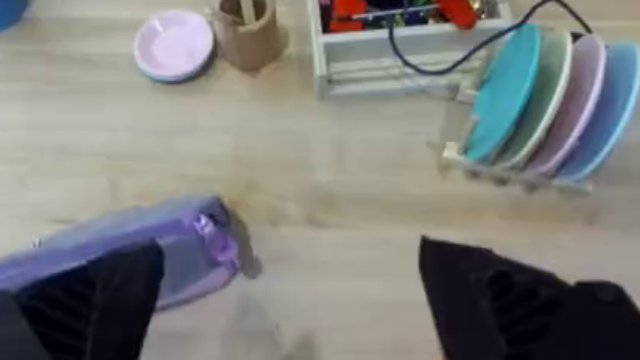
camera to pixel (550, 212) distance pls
19.9 in
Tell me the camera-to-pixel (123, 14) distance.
23.6 in
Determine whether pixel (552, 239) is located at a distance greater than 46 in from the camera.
nope
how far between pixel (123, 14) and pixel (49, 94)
4.6 in
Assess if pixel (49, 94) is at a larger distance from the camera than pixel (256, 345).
yep
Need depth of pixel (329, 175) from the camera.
20.5 in
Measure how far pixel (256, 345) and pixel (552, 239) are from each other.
10.5 in
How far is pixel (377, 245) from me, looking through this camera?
19.4 in
